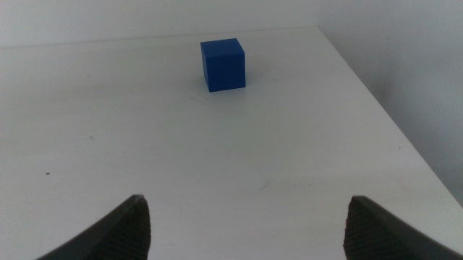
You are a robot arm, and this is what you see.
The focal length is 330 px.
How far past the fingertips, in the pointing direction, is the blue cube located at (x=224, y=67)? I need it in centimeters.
Roughly 32.9 centimeters.
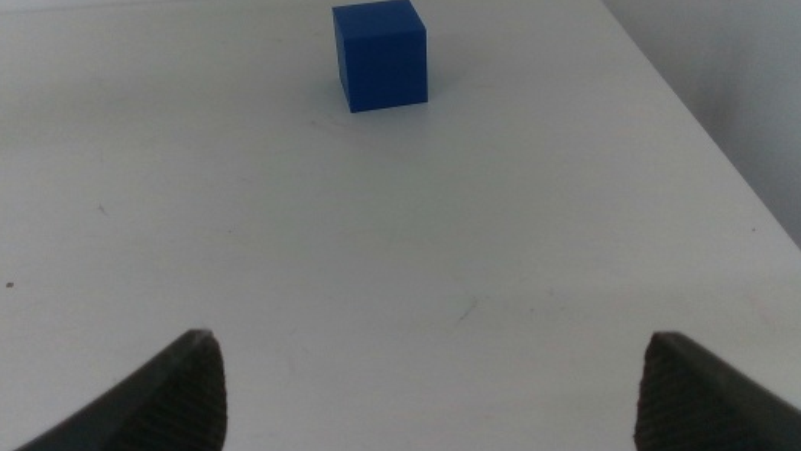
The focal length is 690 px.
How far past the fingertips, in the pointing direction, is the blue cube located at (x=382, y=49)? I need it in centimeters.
Roughly 32.7 centimeters.
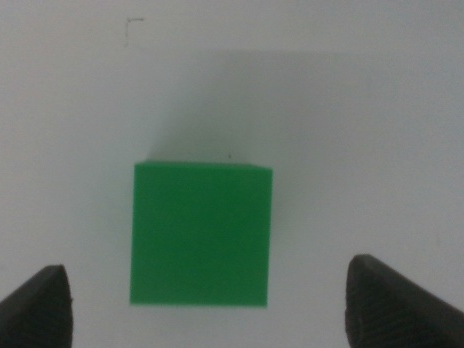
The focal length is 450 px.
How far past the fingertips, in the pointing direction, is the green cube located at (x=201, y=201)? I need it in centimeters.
Roughly 4.7 centimeters.
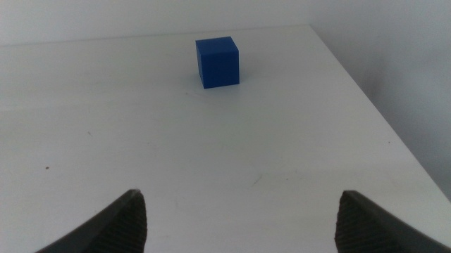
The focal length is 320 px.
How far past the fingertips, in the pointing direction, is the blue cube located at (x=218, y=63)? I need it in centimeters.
Roughly 33.0 centimeters.
